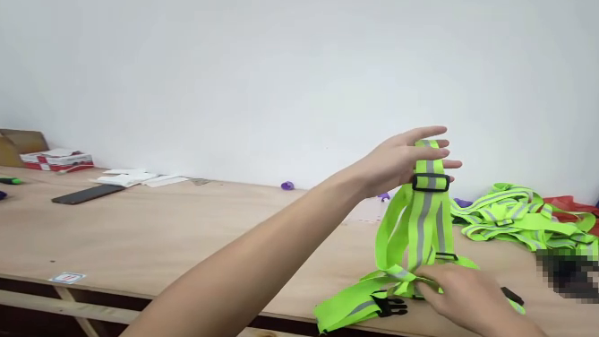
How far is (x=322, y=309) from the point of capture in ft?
1.172

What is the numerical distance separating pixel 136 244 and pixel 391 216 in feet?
1.892

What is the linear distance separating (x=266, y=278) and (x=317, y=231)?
6.5 centimetres

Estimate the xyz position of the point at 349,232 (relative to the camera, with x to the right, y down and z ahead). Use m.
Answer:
(0.127, 0.213, 0.675)

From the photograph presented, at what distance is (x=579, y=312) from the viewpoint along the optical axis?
36.4 centimetres

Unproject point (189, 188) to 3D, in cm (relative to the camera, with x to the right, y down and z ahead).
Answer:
(-35.1, 9.4, 103.9)

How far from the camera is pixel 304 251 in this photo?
254 mm

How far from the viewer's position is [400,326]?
38.4cm

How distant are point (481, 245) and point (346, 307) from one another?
1.548 ft

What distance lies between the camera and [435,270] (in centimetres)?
30.5

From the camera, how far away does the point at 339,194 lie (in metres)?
0.262

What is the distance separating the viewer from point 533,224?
0.594m

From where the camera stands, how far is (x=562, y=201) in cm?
72.0

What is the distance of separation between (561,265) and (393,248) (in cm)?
44.0

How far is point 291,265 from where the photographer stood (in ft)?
0.813

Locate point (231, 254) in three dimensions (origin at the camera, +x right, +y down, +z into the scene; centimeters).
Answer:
(-5.2, 9.2, 23.6)
